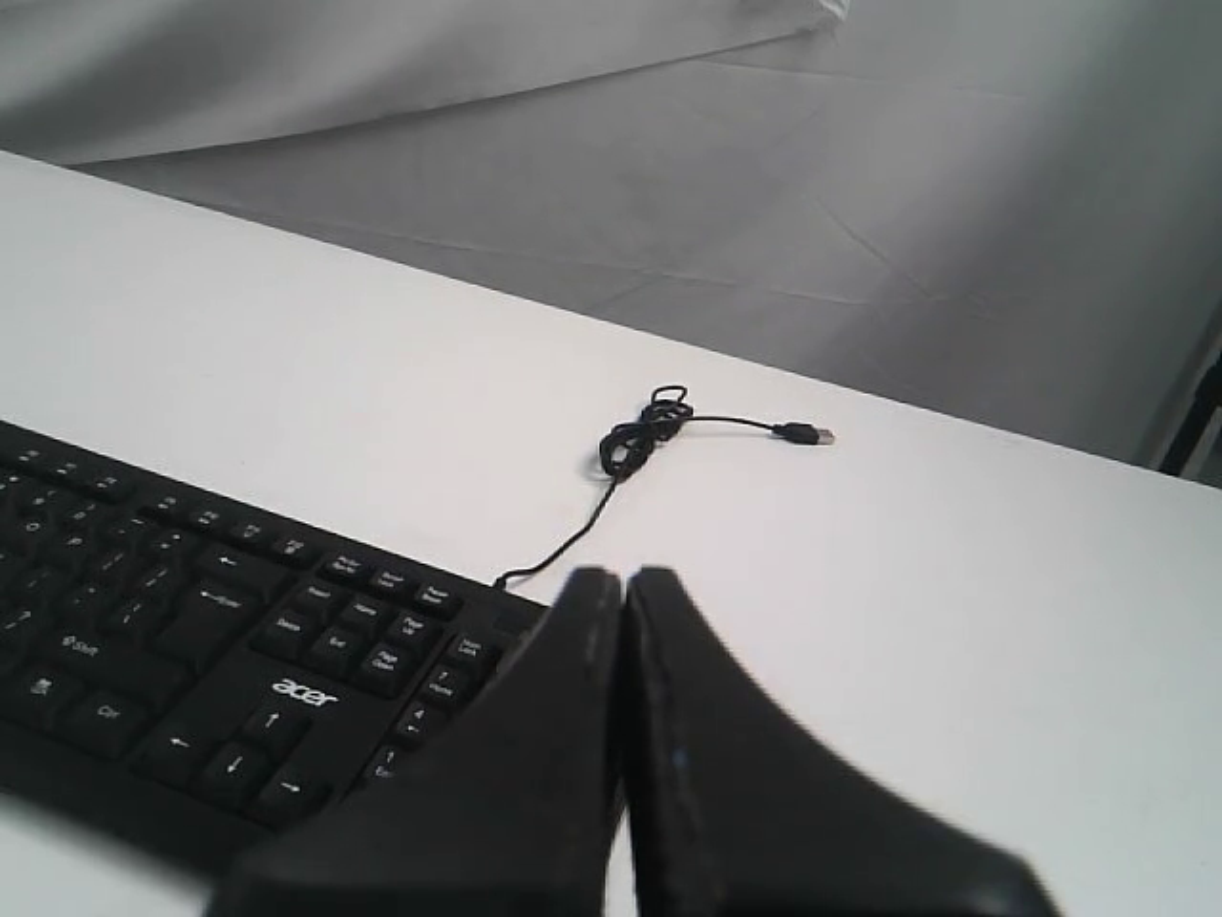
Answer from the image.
0.4 in: is the key at 104,725 wider than that? Reply YES or NO. YES
Find the distance between the key at 104,725 and the keyboard at 222,667. In inches, please. Just the number. 1.6
What is the depth value of the key at 104,725 in inches? Just the number. 11.5
